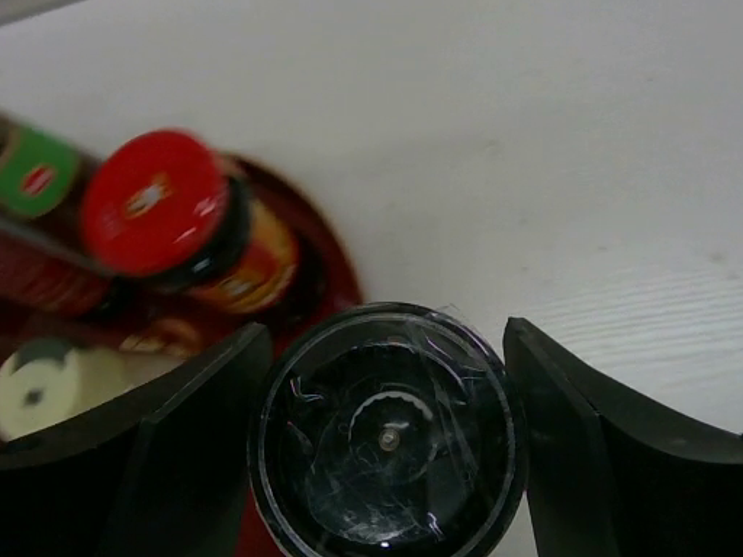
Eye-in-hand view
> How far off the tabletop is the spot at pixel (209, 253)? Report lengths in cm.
12.0 centimeters
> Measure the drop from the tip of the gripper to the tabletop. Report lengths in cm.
18.3 centimeters
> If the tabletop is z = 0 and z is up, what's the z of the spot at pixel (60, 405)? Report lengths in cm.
10.9 centimeters
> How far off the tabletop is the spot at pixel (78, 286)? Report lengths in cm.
5.0 centimeters
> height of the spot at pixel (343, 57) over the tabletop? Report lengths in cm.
0.0 centimeters
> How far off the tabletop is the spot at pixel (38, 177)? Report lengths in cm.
14.4 centimeters
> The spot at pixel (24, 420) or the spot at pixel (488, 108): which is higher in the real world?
The spot at pixel (24, 420)
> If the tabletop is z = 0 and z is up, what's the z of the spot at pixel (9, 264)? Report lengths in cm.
9.7 centimeters
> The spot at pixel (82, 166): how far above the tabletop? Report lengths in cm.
12.7 centimeters
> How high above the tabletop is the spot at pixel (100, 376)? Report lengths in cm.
9.5 centimeters
